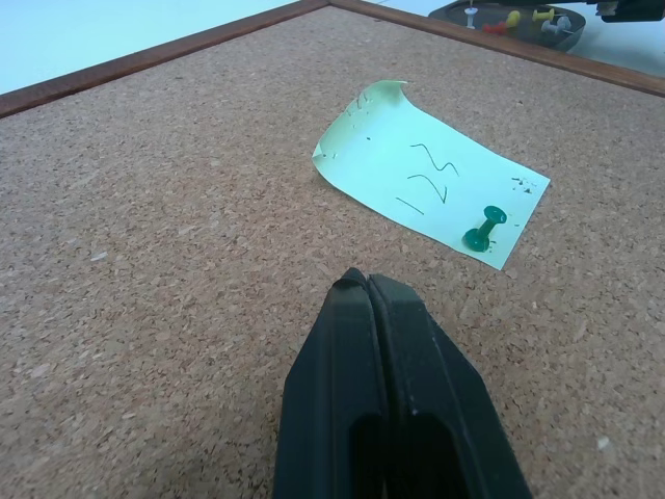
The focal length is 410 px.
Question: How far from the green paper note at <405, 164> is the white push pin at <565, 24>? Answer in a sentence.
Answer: It's about 20.6 centimeters.

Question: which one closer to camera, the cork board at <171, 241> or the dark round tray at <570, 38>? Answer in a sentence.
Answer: The cork board is closer.

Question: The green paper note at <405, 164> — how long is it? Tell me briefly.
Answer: Somewhere around 7.1 centimeters.

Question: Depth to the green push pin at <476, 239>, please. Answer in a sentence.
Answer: The camera is 12.4 centimeters from the green push pin at <476, 239>.

